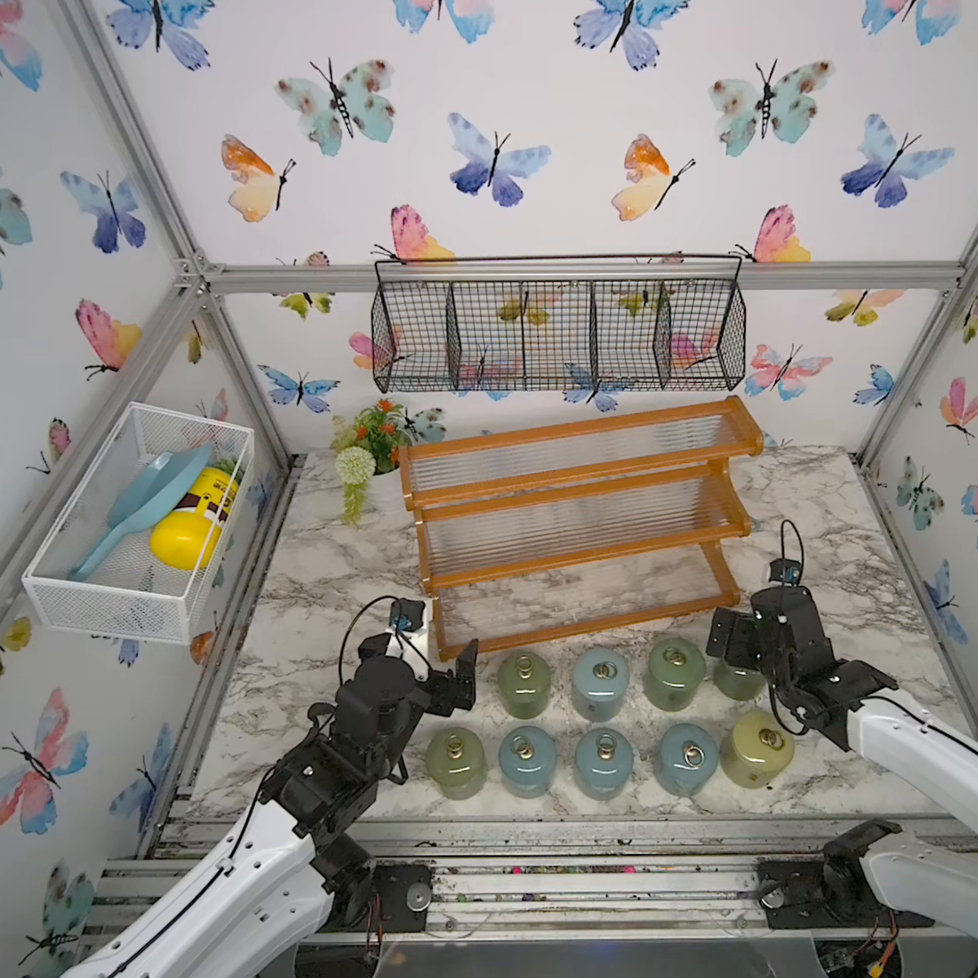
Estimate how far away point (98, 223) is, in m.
0.780
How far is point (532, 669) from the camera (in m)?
0.857
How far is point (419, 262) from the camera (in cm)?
95.8
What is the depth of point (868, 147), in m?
0.838
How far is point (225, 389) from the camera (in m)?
1.078
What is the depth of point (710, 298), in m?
0.959
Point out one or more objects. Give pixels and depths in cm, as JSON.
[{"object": "yellow-green canister", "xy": [762, 743], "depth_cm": 78.7}, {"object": "artificial flower plant", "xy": [381, 428], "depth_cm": 105.8}, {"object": "wooden three-tier shelf", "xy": [615, 522], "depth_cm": 94.4}, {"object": "yellow bottle", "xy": [188, 539], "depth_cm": 71.2}]
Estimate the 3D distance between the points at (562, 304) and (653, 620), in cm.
52.3
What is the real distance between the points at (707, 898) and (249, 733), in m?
0.661
